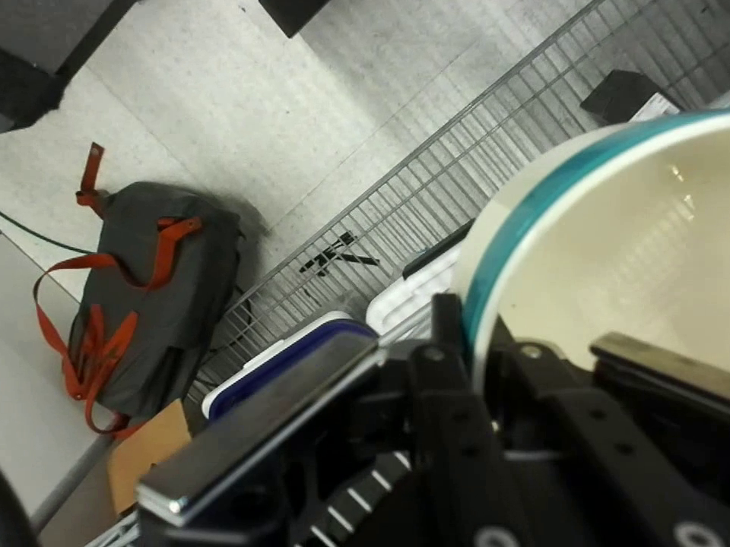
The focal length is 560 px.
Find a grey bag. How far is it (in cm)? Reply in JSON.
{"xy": [174, 319], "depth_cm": 88.5}
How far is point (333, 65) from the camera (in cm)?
92.5
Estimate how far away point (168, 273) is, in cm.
89.2
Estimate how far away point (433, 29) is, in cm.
87.8
